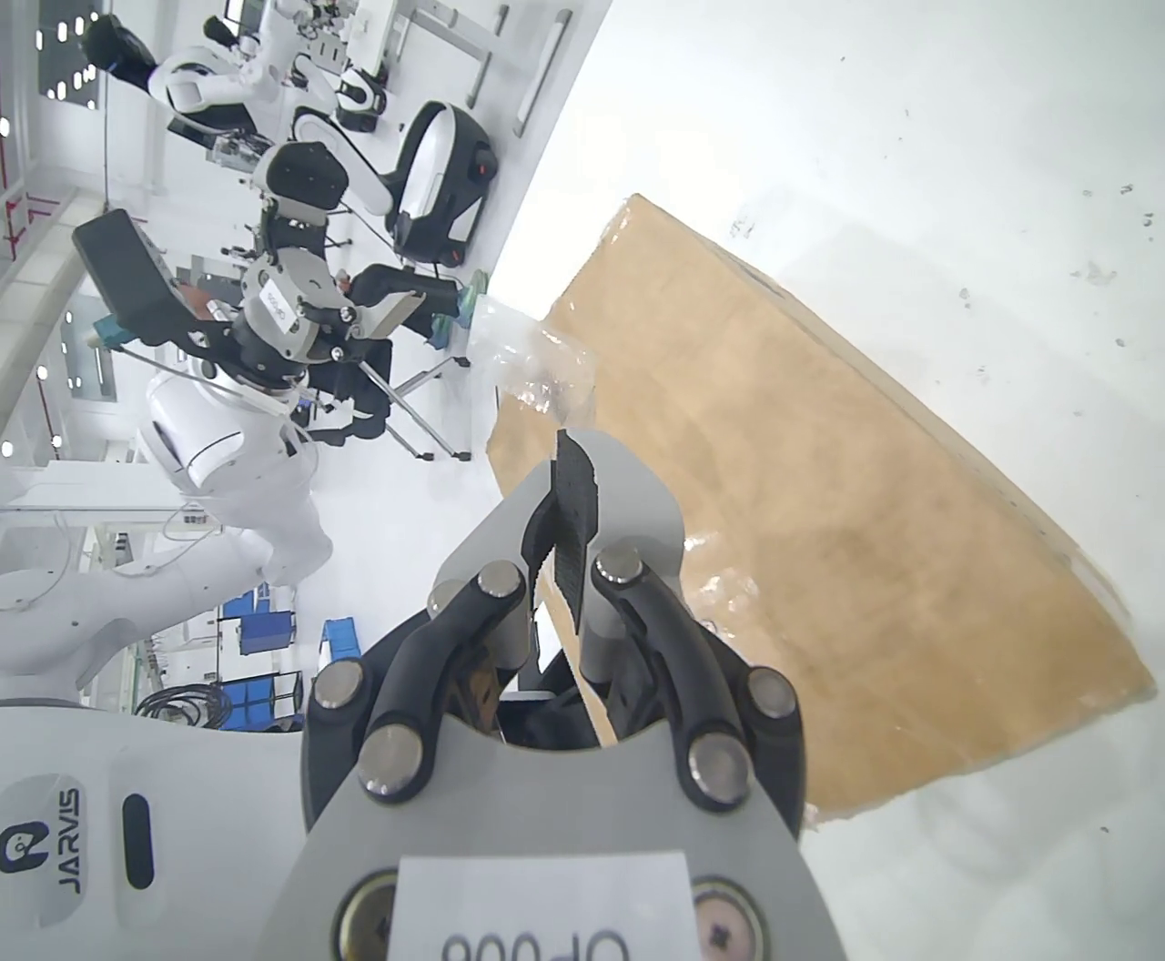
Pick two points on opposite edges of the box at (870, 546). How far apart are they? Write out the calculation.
True span ~ 26.3 cm
Edge pixels: (671, 215), (1000, 760)
Span in pixels = sqrt((1000 - 671)**2 + (760 - 215)**2) = 637 px
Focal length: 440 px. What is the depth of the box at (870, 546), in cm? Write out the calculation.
Distance from the camera = focal length * true span / span in pixels = 440 * 26.3 / 637 = 18.2 cm
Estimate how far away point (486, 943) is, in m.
0.044
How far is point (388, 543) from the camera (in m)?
3.066
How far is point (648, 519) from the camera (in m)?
0.095
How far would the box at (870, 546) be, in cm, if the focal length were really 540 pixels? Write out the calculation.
Distance from the camera = focal length * true span / span in pixels = 540 * 26.3 / 637 = 22.3 cm
